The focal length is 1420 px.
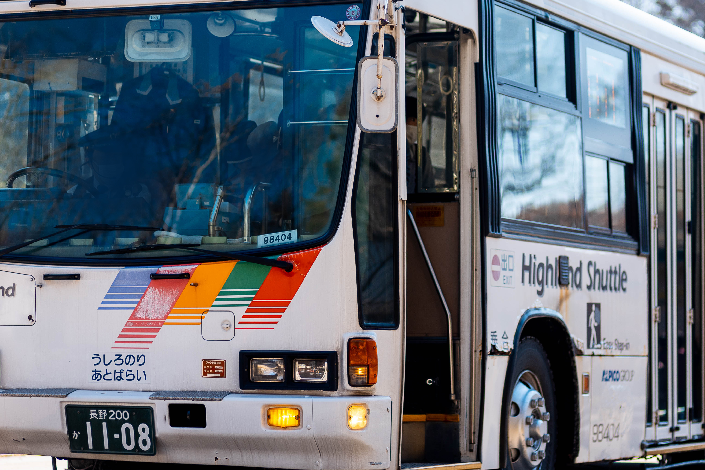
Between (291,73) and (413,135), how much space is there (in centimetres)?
114

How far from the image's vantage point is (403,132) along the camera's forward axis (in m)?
7.06

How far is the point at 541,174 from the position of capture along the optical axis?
28.6ft

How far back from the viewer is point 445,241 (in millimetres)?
7927

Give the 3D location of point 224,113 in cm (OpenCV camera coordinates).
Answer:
(-64, -60, 707)

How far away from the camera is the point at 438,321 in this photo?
7.83 m

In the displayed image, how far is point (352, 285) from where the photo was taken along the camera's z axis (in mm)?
6821

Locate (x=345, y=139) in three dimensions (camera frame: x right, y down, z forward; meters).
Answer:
(-0.04, -0.46, 6.93)

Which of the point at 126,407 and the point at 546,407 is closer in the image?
the point at 126,407

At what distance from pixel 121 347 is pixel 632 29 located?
16.2 ft

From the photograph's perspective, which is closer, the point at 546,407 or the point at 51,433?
the point at 51,433

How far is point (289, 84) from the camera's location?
7020 millimetres

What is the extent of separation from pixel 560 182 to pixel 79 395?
137 inches

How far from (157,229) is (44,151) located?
0.76m

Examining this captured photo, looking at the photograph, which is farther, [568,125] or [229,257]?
[568,125]

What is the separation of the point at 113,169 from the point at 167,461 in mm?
1474

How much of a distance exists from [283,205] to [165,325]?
32.9 inches

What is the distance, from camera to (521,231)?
330 inches

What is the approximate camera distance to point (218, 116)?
7.07 metres

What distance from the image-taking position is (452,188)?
7964 millimetres

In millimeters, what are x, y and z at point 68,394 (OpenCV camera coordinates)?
(-1417, 795, 7115)
